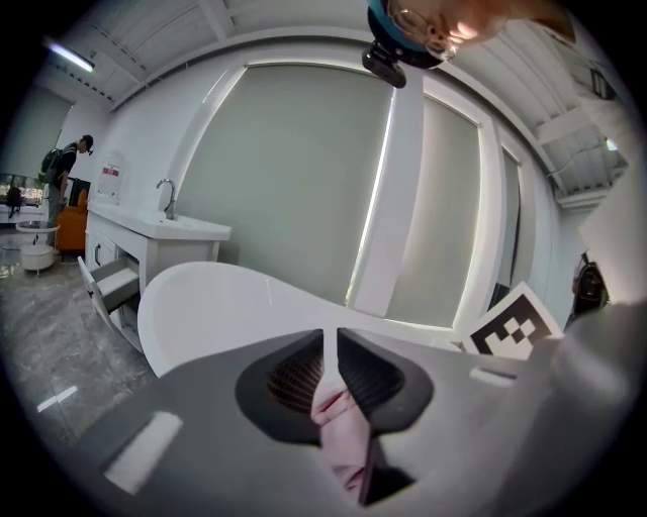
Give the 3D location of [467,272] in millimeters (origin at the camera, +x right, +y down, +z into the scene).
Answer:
(1139, 138, 972)

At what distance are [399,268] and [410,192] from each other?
463 millimetres

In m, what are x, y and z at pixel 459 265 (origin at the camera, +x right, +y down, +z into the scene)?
(1.031, 0.077, 0.967)

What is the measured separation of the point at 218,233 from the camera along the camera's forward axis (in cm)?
70.5

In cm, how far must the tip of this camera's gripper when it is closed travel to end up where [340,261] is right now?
86.5

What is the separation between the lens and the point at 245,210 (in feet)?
3.080

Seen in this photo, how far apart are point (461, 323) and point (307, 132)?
74.76 inches

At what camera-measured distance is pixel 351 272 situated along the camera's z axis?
38.52 inches

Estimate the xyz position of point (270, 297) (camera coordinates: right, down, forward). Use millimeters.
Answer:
(-274, 202, 685)

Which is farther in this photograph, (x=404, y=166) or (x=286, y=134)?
(x=286, y=134)

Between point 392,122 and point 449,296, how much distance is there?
139.6 centimetres

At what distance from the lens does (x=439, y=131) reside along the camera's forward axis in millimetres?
881

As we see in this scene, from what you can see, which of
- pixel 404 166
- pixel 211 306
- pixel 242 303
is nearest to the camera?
pixel 211 306

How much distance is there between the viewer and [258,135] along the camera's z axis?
0.901 m

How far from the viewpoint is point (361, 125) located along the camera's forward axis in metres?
0.905

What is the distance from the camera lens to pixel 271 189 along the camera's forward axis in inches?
36.71

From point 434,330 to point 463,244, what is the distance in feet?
2.343

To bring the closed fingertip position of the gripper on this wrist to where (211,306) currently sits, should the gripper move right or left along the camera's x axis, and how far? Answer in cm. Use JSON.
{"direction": "left", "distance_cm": 44.0}

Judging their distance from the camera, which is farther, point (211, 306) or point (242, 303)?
point (242, 303)

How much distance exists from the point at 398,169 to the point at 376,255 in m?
0.556

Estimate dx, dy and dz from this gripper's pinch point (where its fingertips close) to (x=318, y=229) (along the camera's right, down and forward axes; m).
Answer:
(-0.064, -0.218, 0.846)

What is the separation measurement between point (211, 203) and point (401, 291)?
1512 millimetres

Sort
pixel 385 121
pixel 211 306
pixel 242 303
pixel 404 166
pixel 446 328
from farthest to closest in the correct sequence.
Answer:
pixel 446 328 → pixel 385 121 → pixel 404 166 → pixel 242 303 → pixel 211 306

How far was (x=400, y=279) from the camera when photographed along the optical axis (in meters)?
0.967

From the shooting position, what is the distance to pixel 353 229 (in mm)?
959

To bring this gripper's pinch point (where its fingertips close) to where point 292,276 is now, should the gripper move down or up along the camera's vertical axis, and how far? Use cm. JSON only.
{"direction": "down", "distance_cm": 8.4}
